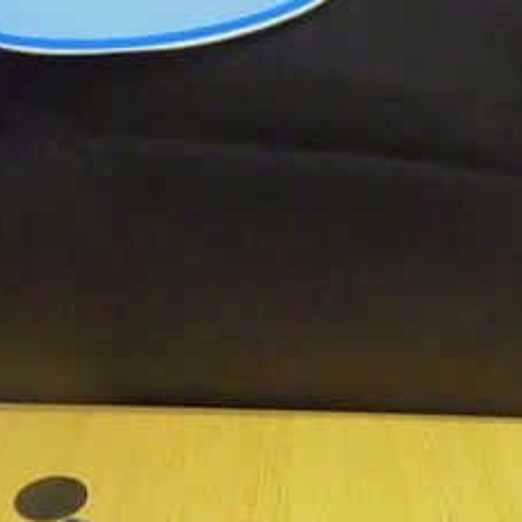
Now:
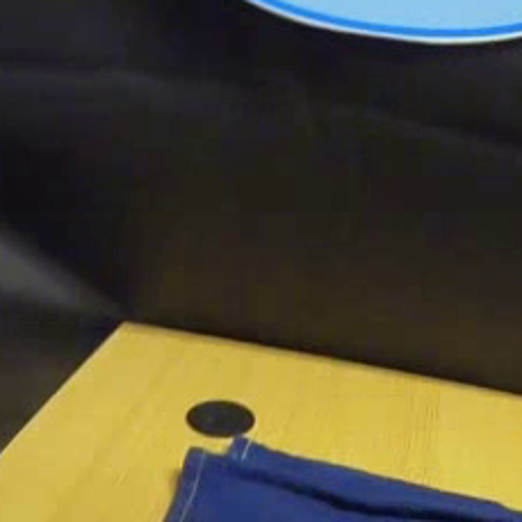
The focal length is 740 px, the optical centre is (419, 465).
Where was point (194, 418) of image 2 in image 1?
[23, 502]
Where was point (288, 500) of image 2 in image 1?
out of view
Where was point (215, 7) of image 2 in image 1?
out of view
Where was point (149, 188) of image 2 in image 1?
out of view
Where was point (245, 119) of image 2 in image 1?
[5, 169]
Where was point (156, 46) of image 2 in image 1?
out of view
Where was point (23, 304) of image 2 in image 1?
out of view
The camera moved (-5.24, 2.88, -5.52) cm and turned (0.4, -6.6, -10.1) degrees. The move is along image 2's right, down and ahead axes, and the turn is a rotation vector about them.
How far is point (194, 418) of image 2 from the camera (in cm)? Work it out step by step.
In image 1: (23, 502)
Lens distortion: too large to triangulate
Estimated depth ≈ 56.9 cm
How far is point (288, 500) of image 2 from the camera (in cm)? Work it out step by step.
In image 1: out of view, so can't triangulate
Estimated depth ≈ 49.8 cm
